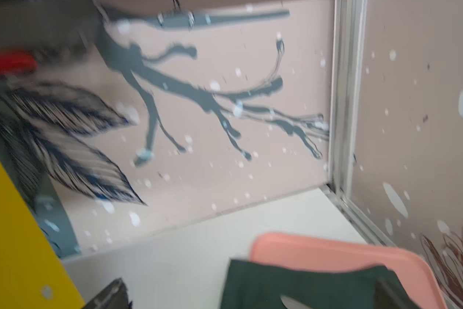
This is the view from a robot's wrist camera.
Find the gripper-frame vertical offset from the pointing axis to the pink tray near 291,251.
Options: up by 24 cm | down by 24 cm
down by 24 cm
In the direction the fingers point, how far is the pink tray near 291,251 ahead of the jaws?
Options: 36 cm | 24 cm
24 cm
